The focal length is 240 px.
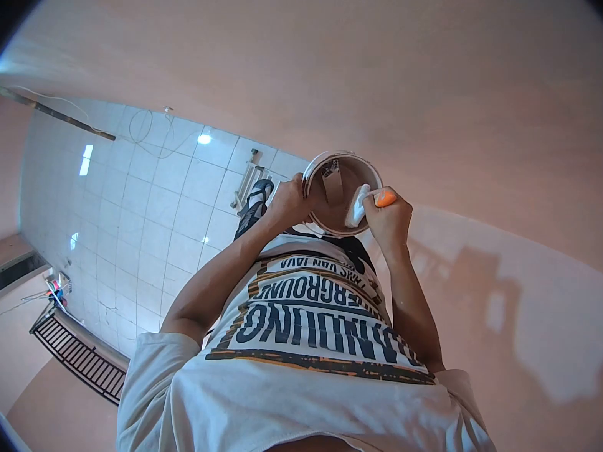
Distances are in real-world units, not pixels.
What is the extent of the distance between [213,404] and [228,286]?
251 mm

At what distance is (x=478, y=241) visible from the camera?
3.125 ft

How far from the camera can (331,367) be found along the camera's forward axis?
195 mm

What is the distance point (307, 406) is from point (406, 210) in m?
0.349

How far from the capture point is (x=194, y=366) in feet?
0.610

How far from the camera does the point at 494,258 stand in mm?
834

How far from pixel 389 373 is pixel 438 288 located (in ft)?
4.058

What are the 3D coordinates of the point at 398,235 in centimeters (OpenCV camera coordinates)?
(16.7, 1.6, 38.3)

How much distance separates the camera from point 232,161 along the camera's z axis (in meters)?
2.265

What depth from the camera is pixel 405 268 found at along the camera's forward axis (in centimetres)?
38.0

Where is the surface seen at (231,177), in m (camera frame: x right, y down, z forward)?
(-0.705, -0.486, 2.273)

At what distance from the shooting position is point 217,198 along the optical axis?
2.322 m

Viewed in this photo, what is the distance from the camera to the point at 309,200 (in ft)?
1.544

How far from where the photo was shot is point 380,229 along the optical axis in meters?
0.394

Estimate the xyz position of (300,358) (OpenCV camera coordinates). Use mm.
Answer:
(-2, 126, 200)

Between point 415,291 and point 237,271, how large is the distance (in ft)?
1.035
